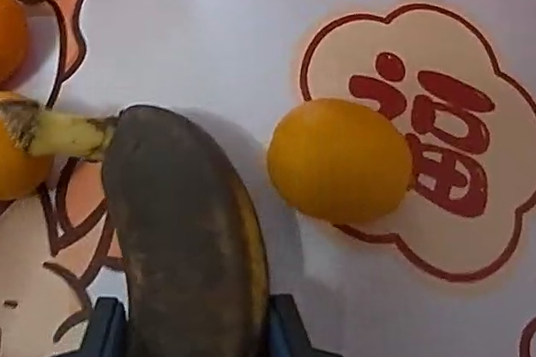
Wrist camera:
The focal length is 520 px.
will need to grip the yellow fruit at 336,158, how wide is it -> Around 3.6 cm across.
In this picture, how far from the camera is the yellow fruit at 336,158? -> Maybe 12.1 cm.
